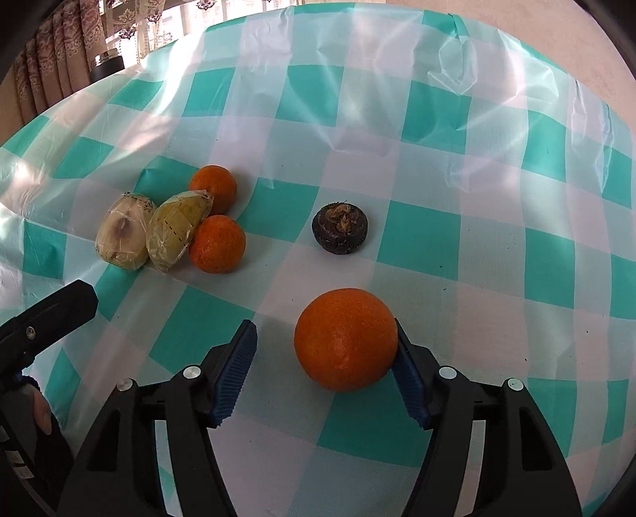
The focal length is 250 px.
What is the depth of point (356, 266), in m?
0.151
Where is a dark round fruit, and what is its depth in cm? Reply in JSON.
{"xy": [338, 227], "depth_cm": 14.6}
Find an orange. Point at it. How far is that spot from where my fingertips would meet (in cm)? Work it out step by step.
Where the fingertips would meet: pixel (321, 331), depth ≈ 12.9 cm
Orange: pixel (345, 334), depth ≈ 8.1 cm
Ahead = object depth − fingertip depth = 8.1 − 12.9 = -4.8 cm
Right of the fingertips ≈ 0.8 cm
Down from the fingertips ≈ -1.2 cm
Total distance = √(ahead² + right² + down²) = √((-4.8)² + 0.8² + (-1.2)²) = 5.0 cm
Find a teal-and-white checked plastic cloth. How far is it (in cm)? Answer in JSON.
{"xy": [489, 171], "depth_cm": 15.4}
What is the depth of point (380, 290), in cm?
13.9
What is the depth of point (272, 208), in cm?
18.6
